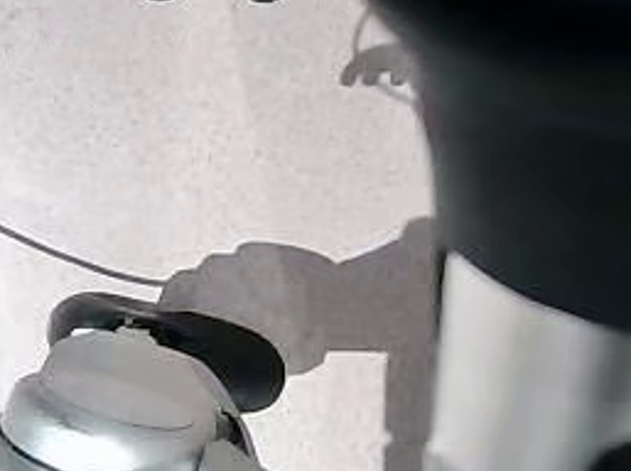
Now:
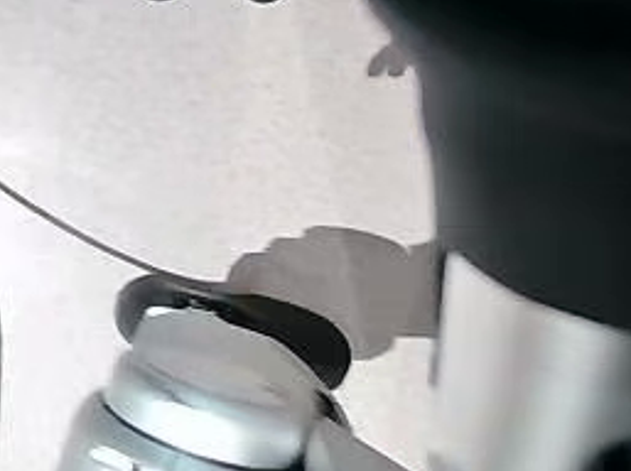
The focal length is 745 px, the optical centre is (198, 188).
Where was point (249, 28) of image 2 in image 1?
[186, 47]
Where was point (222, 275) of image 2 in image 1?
[157, 293]
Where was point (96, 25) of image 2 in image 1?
[35, 42]
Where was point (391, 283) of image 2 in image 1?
[326, 298]
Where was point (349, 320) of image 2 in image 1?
[284, 336]
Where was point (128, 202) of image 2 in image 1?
[64, 220]
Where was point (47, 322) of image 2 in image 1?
out of view
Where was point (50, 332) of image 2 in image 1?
out of view
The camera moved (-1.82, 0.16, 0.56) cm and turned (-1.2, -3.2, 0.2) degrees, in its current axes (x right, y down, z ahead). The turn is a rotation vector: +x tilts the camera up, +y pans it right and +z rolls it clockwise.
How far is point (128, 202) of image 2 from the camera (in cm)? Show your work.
In image 1: (64, 220)
Lens distortion: small
With the camera's turn undone = (64, 220) rotated by (1.2, 3.2, -0.2) degrees = (107, 205)
Shift in x = 107 - 128 = -21 px
Pixels from centre = 107 - 198 = -91 px
Depth = (focal length · move right - pixels from centre · move ahead) / shift = (745 · (-1.82) - (-91) · 0.56) / (-21) = (-1355.9 - (-50.96)) / (-21) = -1304.94 / (-21) = 62.1 cm
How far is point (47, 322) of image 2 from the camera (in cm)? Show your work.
In image 1: out of view, so can't triangulate
Depth by eye ≈ 61.4 cm
